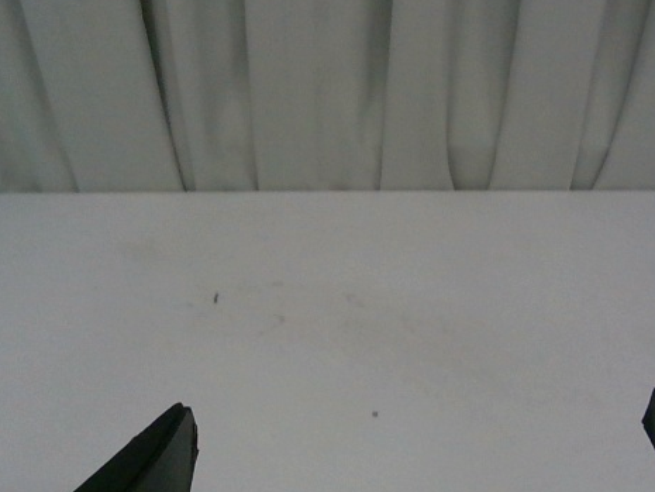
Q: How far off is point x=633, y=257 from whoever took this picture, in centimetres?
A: That's 56.9 centimetres.
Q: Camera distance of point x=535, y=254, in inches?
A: It's about 22.7 inches away.
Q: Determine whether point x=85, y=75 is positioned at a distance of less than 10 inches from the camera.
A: No
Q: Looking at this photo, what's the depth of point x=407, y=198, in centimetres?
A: I'd say 70.3 centimetres.
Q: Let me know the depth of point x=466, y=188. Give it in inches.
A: Somewhere near 27.4 inches.
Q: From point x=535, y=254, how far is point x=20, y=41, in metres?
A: Around 0.591 metres, point to point.
